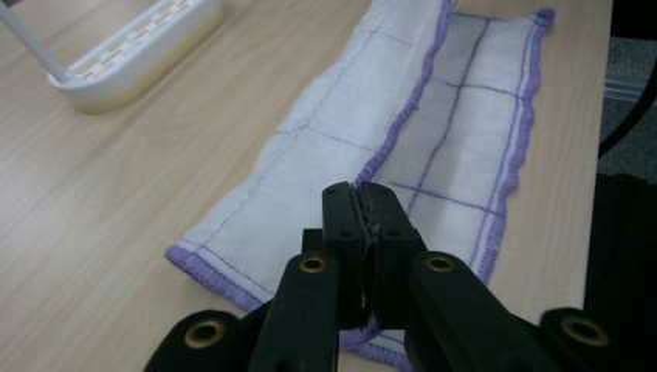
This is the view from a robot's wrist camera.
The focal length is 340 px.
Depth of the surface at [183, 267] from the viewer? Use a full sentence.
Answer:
From the lens, the surface at [183, 267] is about 15cm away.
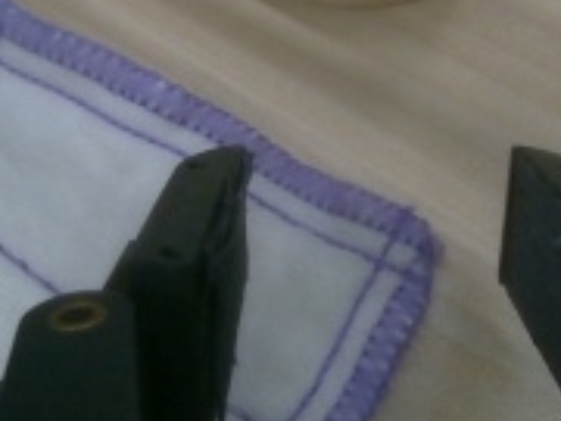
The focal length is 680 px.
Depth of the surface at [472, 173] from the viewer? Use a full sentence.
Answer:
From the lens, the surface at [472, 173] is about 13cm away.
